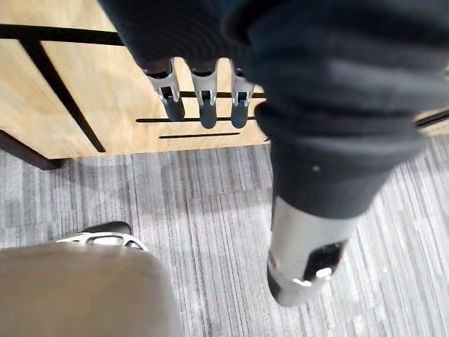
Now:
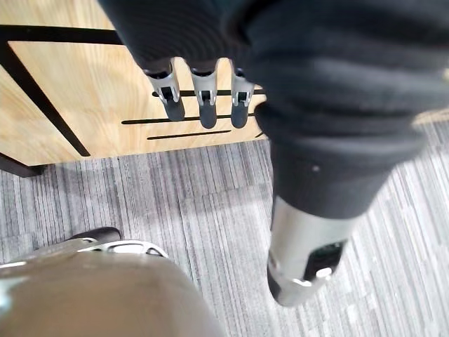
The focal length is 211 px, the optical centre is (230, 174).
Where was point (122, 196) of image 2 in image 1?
[133, 192]
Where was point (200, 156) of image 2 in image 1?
[210, 157]
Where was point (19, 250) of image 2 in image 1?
[35, 238]
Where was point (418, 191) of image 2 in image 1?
[433, 202]
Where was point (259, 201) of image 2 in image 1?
[267, 205]
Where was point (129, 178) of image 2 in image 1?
[140, 175]
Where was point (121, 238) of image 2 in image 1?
[130, 233]
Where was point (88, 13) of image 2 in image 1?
hidden
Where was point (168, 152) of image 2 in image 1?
[178, 152]
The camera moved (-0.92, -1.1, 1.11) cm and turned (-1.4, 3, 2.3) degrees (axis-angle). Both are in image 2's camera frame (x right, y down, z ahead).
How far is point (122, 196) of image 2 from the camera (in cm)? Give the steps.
Match in image 1: (133, 192)
Lens distortion: small
With the camera's turn undone = (133, 192) rotated by (1.4, -3, -2.3) degrees = (120, 191)
Parallax in y = 191 - 196 = -5 px, too small to triangulate
Estimated depth ≈ 57.9 cm
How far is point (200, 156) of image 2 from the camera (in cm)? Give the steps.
Match in image 1: (210, 157)
Lens distortion: small
With the camera's turn undone = (210, 157) rotated by (1.4, -3, -2.3) degrees = (198, 153)
Parallax in y = 153 - 156 = -3 px, too small to triangulate
Estimated depth ≈ 68.5 cm
